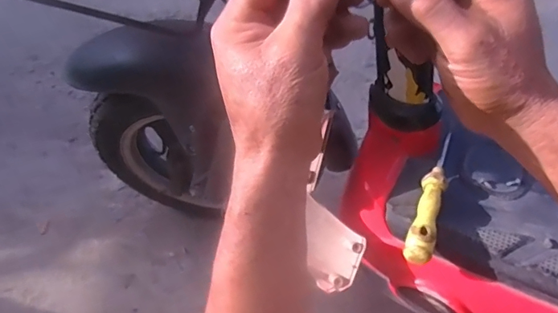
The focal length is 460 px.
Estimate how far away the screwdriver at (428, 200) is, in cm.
48.6
